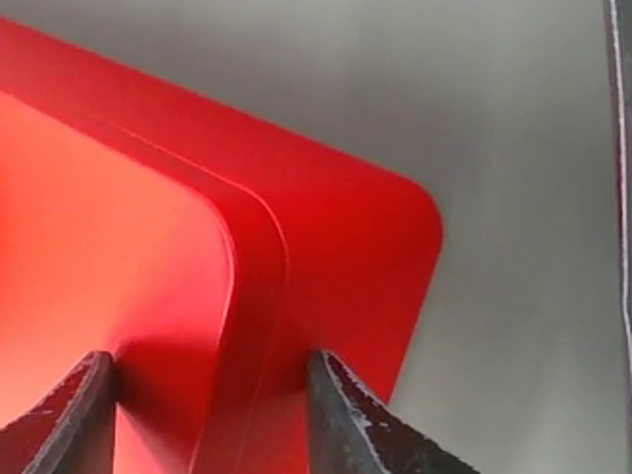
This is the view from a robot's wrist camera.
distance from camera to the surface at x=68, y=137? Measure in centimeters.
About 14.6 centimetres.
What distance is the surface at x=264, y=426 from the camera at? Measure in centimeters.
About 14.2 centimetres.
Based on this photo, what's the distance between the surface at x=68, y=137 and the surface at x=129, y=365? Measure in centimeters.
About 4.7 centimetres.
Of the two, the surface at x=129, y=365 and the surface at x=492, y=302, which one is farther back?
The surface at x=492, y=302.
Compute the norm of the vector from the surface at x=492, y=302 to the surface at x=427, y=71. Measure in centimeters.
About 5.1 centimetres.
Depth estimate for the surface at x=427, y=71, please. Measure in centimeters.
About 16.6 centimetres.
Estimate the distance from the camera to the surface at x=561, y=150. Measure in centimeters.
About 15.0 centimetres.
Depth of the surface at x=304, y=471 from the viewer? Measure in centimeters.
About 16.0 centimetres.
